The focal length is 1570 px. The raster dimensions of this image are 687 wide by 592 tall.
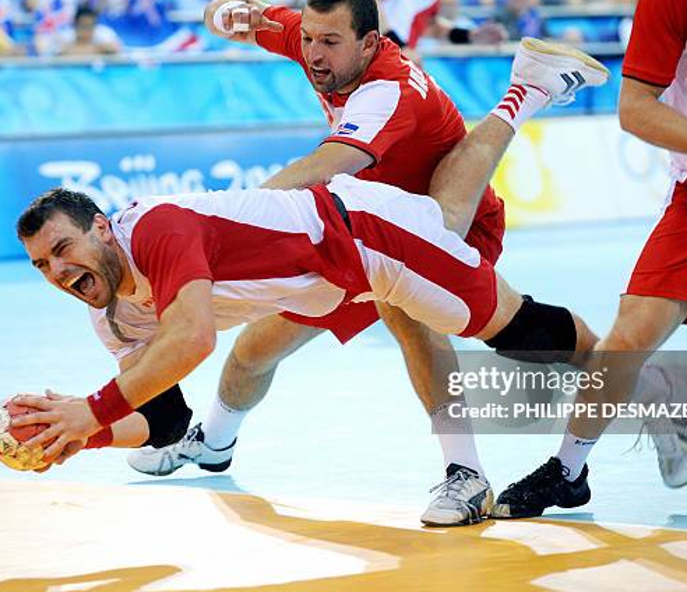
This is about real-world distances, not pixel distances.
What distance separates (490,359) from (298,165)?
1.48 meters

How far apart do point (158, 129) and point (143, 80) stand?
491 mm

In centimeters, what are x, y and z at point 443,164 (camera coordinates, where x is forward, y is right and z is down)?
(579, 37, -49)

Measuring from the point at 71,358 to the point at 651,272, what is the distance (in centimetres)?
430

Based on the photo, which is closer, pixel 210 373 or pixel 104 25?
pixel 210 373

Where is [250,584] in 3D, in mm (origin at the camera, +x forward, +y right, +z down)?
(4430, -261, 811)

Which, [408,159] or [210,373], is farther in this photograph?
[210,373]

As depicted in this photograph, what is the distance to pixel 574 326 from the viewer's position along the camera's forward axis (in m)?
5.61

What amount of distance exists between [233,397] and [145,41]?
10.4m

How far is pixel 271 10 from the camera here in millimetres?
6460

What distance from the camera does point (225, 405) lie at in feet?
19.8

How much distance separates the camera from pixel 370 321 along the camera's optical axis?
576cm

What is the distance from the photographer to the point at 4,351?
8919 mm

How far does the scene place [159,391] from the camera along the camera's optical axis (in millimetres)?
4392

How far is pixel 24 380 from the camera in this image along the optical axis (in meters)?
7.91

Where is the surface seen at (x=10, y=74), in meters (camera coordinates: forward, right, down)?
(13.19, -2.80, -1.86)

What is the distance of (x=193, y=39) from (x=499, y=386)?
10457 mm

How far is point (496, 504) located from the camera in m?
5.27

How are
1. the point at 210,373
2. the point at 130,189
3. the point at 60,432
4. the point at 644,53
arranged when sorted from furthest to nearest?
the point at 130,189
the point at 210,373
the point at 644,53
the point at 60,432

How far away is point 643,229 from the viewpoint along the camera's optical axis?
15252mm

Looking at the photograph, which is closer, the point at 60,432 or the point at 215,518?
the point at 60,432

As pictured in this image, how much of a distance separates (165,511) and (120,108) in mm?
8704

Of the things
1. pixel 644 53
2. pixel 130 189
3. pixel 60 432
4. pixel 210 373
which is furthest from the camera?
pixel 130 189
